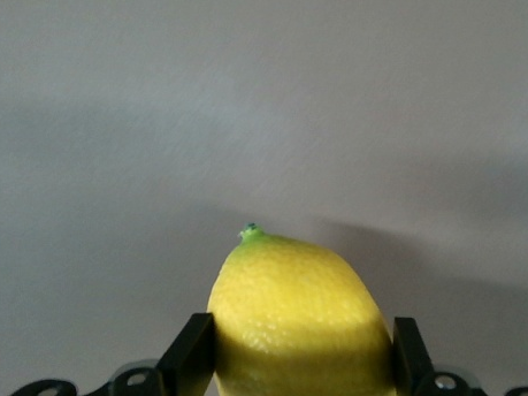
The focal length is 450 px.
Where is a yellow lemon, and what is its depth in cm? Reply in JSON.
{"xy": [298, 336], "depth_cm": 13.9}
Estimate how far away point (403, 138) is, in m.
0.225
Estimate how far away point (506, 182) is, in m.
0.221
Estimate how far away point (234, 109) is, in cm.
23.5
